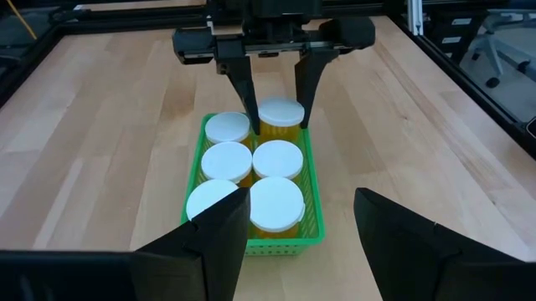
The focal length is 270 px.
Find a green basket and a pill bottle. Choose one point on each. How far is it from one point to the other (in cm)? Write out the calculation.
Green basket: at (311, 232), depth ≈ 21.3 cm
Pill bottle: at (226, 160), depth ≈ 24.3 cm
Offset in the image plane ≈ 9.1 cm
Depth offset = 24.3 − 21.3 = 3.0 cm
Distance = √(offset in the image plane² + depth offset²) = √(9.1² + 3.0²) = 9.6 cm
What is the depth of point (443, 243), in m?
0.061
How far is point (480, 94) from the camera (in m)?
0.408
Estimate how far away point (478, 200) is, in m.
0.291
